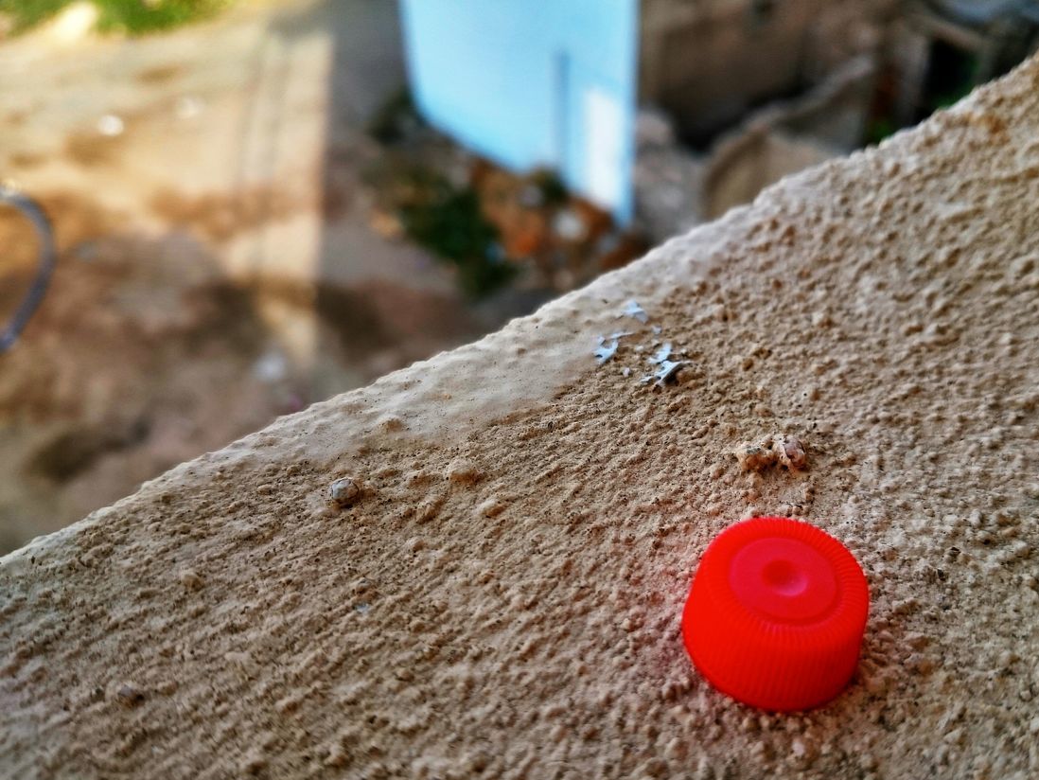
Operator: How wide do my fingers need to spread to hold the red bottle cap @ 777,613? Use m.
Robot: 0.03
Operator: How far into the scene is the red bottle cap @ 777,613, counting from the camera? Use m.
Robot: 0.23
